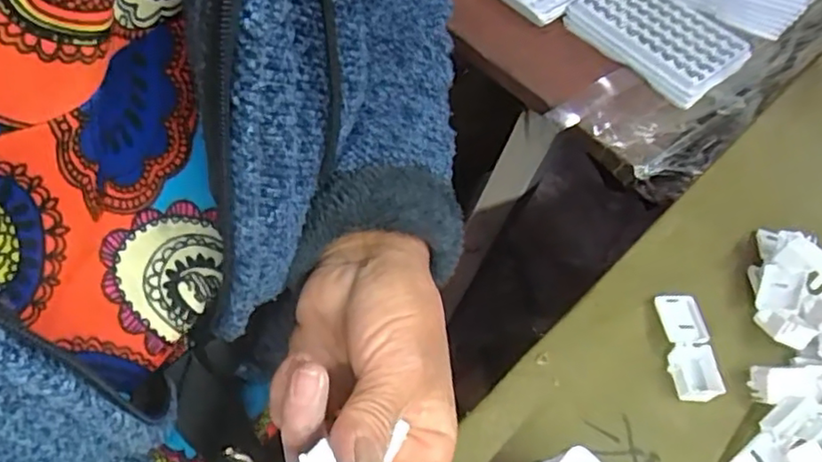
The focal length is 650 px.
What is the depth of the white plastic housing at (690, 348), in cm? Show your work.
Endpoints: (670, 295), (703, 402)
Physical size ≈ 5.6 cm
Apparent size = √((703 − 670)² + (402 − 295)²) = 112 px
Depth = focal length × physical size / apparent size = 650 × 5.6 / 112 = 32.5 cm
